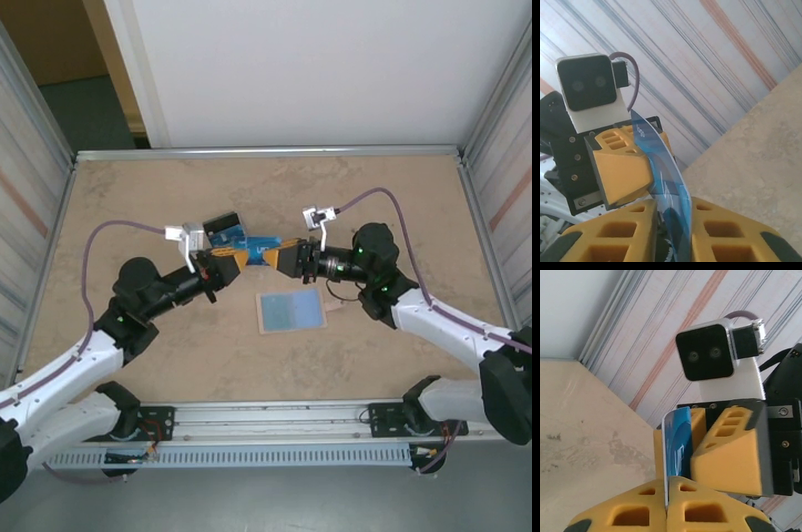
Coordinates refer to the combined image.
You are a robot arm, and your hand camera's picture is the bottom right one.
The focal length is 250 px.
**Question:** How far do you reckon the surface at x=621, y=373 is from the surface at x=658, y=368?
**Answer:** 14.7 centimetres

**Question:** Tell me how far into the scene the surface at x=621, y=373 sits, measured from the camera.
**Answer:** 86.5 centimetres

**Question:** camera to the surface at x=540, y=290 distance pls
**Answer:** 65.8 centimetres

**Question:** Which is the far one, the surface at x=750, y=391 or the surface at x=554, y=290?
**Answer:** the surface at x=554, y=290

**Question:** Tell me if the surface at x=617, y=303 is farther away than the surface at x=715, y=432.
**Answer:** yes

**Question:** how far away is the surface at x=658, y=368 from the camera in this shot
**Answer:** 81.1 centimetres

